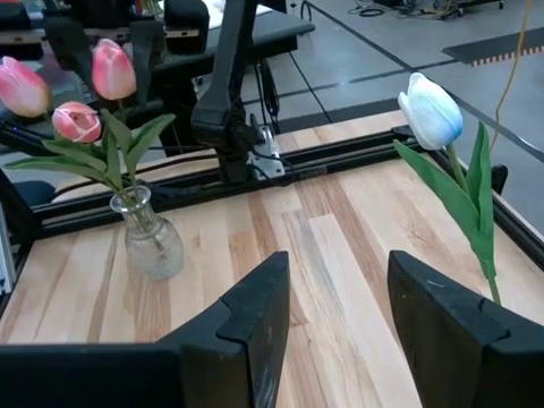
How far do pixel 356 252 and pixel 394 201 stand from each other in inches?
5.28

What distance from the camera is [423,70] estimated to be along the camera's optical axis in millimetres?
3312

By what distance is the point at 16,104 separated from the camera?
314 mm

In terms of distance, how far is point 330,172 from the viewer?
0.693m

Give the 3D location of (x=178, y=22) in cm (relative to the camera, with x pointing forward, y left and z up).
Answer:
(36.9, 9.2, 18.0)

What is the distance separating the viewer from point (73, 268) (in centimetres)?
59.5

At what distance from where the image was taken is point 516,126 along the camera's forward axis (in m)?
2.381

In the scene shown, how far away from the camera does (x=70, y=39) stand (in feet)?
1.076

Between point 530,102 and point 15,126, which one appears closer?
point 15,126

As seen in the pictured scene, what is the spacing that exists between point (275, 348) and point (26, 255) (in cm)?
68.9

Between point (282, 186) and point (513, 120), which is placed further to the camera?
point (513, 120)

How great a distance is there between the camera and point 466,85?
2974 mm

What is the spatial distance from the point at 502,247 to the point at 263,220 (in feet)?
1.204

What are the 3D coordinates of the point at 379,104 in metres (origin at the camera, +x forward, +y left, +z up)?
(2.890, -0.870, 0.802)

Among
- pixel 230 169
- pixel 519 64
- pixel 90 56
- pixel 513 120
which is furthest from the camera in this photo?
pixel 519 64

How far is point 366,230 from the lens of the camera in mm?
563

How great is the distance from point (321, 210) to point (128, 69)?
38.3 cm

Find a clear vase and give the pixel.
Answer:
(149, 243)
